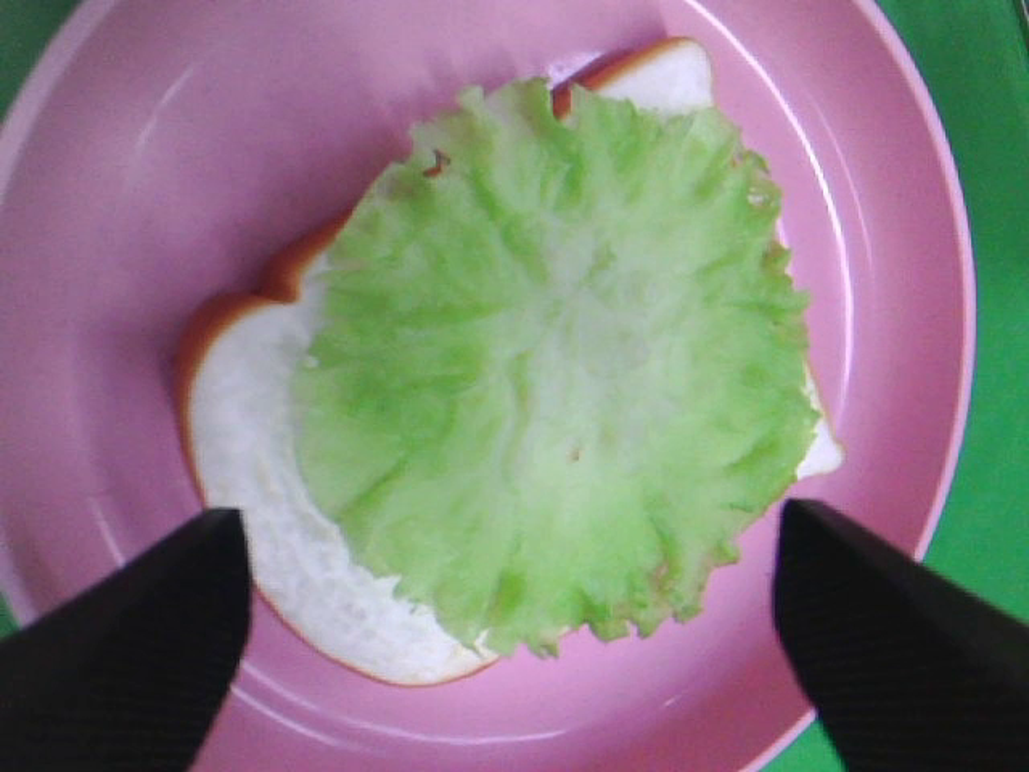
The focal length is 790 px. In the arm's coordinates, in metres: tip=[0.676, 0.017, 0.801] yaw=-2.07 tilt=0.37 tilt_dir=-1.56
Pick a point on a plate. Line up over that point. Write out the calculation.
Plate: at (184, 135)
Where the gripper would land: (445, 478)
Error right in the picture ≈ -0.044 m
Error up in the picture ≈ 0.065 m
Picture right, in the arm's axes = (cos(yaw), sin(yaw)) = (cos(-2.07), sin(-2.07)) = (-0.479, -0.878)
Picture up, in the arm's axes = (-sin(yaw), cos(yaw)) = (0.878, -0.479)
Move = error right * picture right + error up * picture up = -0.044 * (-0.479, -0.878) + 0.065 * (0.878, -0.479) = (0.078, 0.007) m
Target = tip + move = (0.676, 0.017) + (0.078, 0.007) = (0.754, 0.024) m
Distance to move = sqrt(0.078^2 + 0.007^2) = 0.078 m
Lined up to begin with (within 0.02 m)? 0.078 >= 0.02, so no
